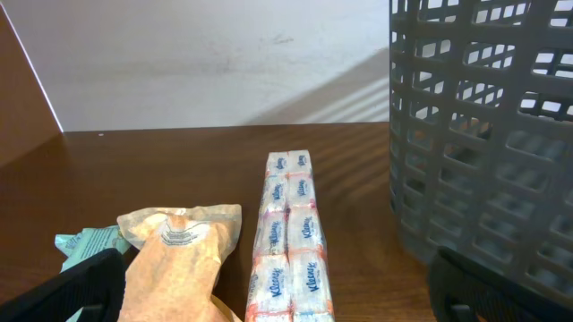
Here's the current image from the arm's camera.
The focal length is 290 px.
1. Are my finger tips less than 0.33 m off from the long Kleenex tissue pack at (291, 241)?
Yes.
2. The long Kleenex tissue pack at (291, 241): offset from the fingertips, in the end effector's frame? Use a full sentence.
You'd move 0.4 cm to the right, 9.5 cm down and 11.9 cm forward.
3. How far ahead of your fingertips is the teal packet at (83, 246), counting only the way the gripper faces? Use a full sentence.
Moving straight along its axis, the tool tip reaches the level of the teal packet at (83, 246) after 15.2 cm.
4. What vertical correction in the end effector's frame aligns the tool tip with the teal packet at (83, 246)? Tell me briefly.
Move 13.2 cm down.
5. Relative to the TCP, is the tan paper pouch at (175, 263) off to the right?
No.
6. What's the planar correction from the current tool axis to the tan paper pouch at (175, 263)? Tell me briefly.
It's 11.1 cm to the left and 14.5 cm down.
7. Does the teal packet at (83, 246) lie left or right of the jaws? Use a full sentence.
Measured against the claw, the teal packet at (83, 246) lies left.
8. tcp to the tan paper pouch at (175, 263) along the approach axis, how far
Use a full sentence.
The forward offset of the tan paper pouch at (175, 263) from the gripper's fingertips along the tool axis is 14.2 cm.
